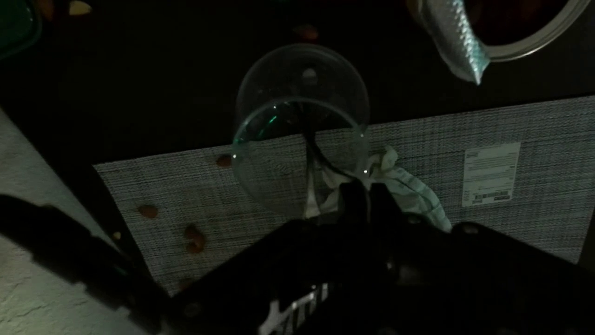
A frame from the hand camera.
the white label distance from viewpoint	11.5 inches.
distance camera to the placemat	12.3 inches.
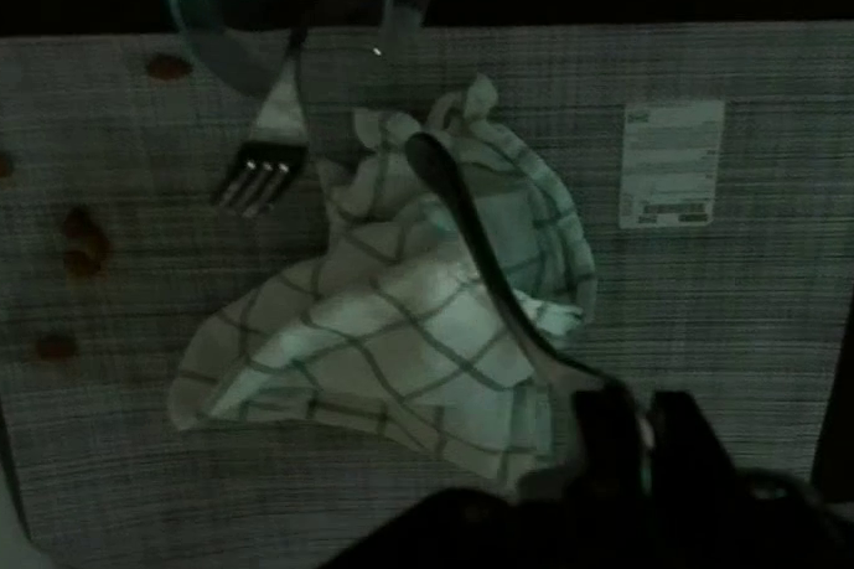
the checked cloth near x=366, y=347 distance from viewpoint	16.0 inches.
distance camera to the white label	16.3 inches.
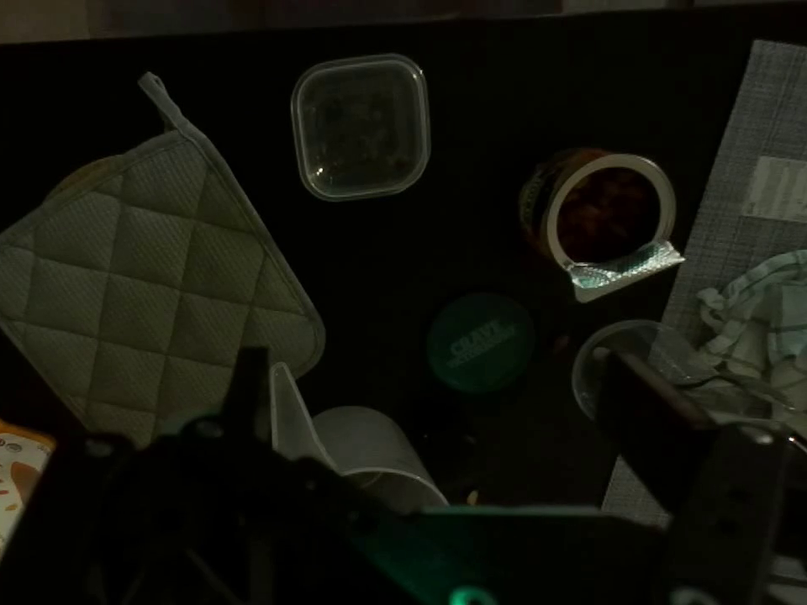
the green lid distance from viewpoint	19.5 inches.
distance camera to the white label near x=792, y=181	18.2 inches.
